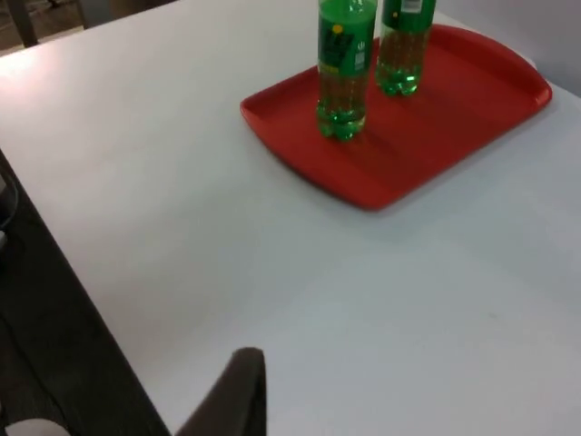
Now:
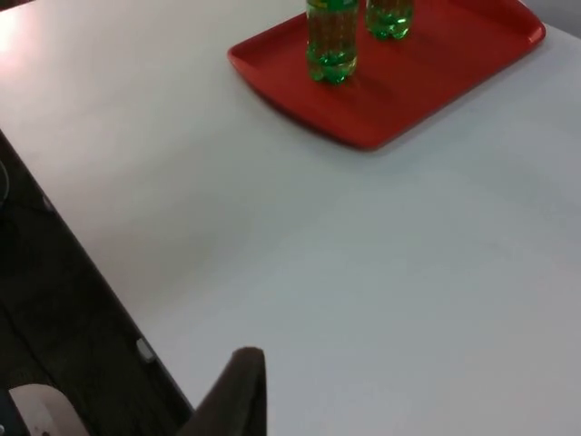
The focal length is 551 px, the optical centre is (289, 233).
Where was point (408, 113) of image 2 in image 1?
[415, 173]
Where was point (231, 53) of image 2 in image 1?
[243, 105]
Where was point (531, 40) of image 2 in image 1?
[538, 101]
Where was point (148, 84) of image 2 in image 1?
[161, 134]
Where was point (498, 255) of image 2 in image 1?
[499, 328]
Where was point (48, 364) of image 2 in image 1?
[50, 386]
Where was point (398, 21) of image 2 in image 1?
[406, 78]
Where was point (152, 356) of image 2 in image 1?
[157, 421]
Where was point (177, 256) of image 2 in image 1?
[184, 316]
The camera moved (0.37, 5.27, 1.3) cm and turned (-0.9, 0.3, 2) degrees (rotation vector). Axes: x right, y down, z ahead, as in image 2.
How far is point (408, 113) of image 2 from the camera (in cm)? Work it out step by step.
Same point in image 1: (415, 173)
Lens distortion: small
Without the rotation = (415, 173) rotated by (0.9, -0.3, -2) degrees = (410, 160)
Disparity in y = 160 - 113 = 47 px
Pixels from centre = 160 - 233 = -73 px
Depth = (focal length * move down - pixels from centre * move ahead) / disparity = (551 * 5.27 - (-73) * 1.3) / 47 = (2903.77 - (-94.9)) / 47 = 2998.67 / 47 = 63.8 cm
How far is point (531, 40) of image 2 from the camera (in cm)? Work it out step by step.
Same point in image 1: (538, 101)
Lens distortion: small
Without the rotation = (538, 101) rotated by (0.9, -0.3, -2) degrees = (531, 84)
Disparity in y = 84 - 40 = 44 px
Pixels from centre = 84 - 233 = -149 px
Depth = (focal length * move down - pixels from centre * move ahead) / disparity = (551 * 5.27 - (-149) * 1.3) / 44 = (2903.77 - (-193.7)) / 44 = 3097.47 / 44 = 70.4 cm
